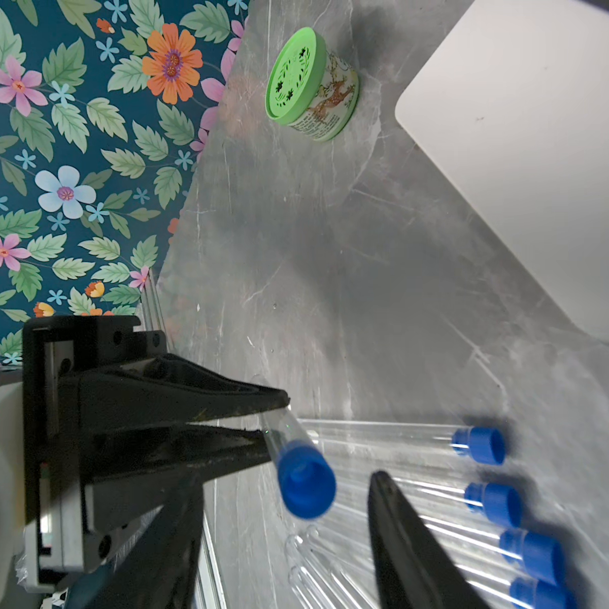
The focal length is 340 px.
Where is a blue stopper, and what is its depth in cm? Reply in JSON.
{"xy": [305, 474], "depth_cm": 9.2}
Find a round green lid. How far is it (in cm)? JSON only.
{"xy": [291, 87], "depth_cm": 27.4}
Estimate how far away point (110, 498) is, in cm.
13.5
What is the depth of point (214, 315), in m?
0.431
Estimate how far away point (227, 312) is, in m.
0.407
